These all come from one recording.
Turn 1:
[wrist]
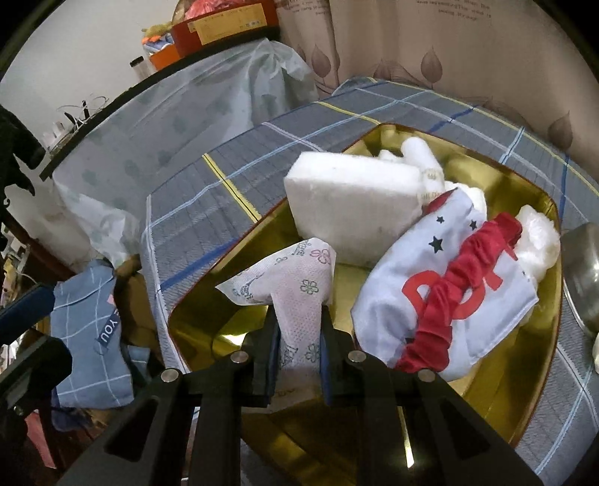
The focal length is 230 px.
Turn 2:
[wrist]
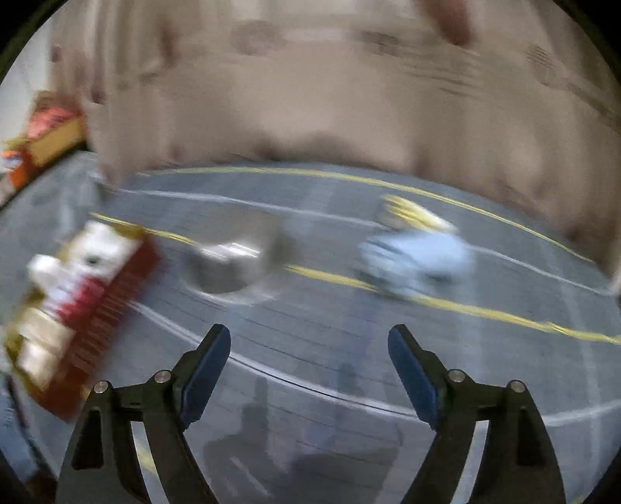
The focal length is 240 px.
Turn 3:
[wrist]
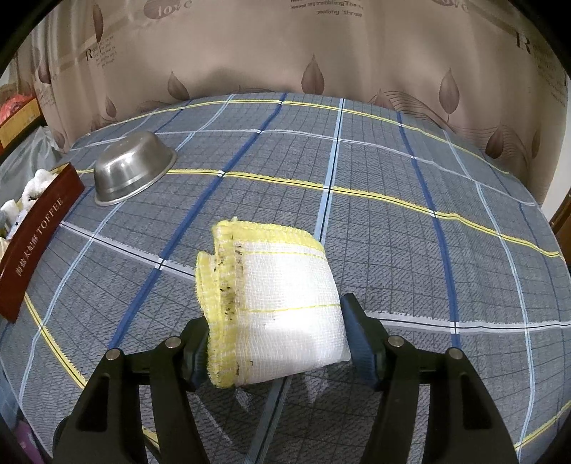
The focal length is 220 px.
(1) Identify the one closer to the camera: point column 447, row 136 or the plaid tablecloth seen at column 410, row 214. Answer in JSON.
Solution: {"answer": "plaid tablecloth seen at column 410, row 214"}
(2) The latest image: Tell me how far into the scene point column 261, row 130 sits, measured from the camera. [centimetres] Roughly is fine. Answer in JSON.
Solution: {"answer_cm": 27}
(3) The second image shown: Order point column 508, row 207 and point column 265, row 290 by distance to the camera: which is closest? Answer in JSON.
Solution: {"answer": "point column 265, row 290"}
